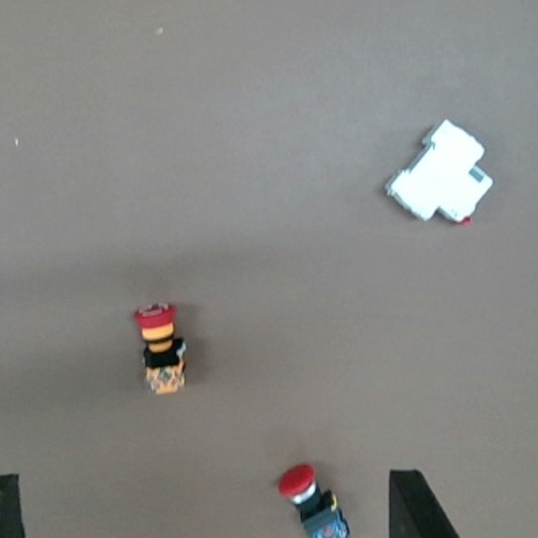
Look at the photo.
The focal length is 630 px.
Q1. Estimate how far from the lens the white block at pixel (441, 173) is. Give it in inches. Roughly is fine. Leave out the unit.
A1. 21

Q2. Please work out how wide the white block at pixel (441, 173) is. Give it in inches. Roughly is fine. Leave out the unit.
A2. 3

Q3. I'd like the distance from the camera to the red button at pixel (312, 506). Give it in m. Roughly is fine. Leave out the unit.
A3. 0.58

